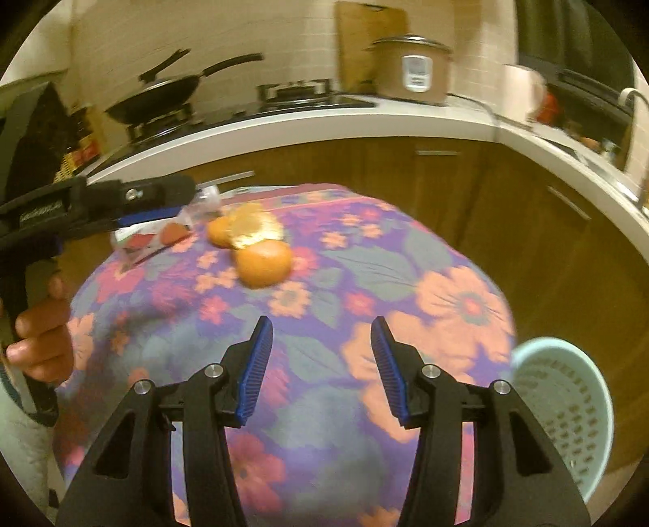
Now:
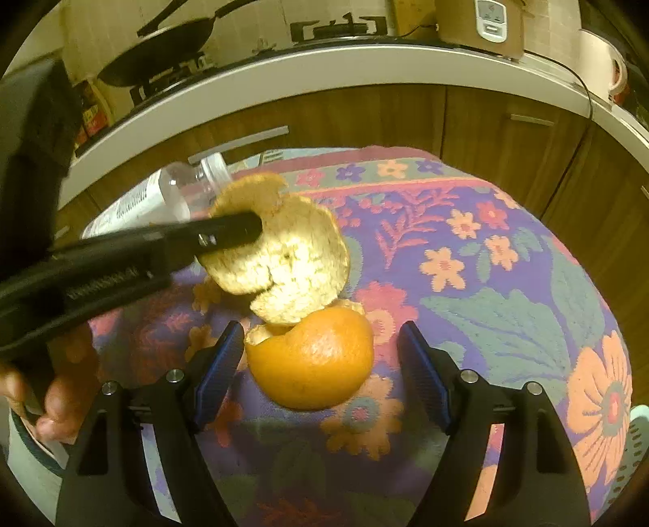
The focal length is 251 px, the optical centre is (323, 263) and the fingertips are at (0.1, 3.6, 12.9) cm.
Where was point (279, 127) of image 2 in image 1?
[246, 171]
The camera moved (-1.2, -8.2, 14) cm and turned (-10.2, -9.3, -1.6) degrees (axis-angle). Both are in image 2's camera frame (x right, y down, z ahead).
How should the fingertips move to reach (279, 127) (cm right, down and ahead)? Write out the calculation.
Same point in image 1: (246, 171)
Lens distortion: too large to triangulate
Depth by eye ≈ 28.1 cm
Right of the camera ≈ -5.7 cm
Down from the camera ≈ -17.3 cm
From the fingertips = (right, down, depth) − fingertips = (-5.7, -17.3, 28.1) − (0.1, 3.6, 12.9) = (-5.8, -20.9, 15.2) cm
Is that point where the fingertips would close? no
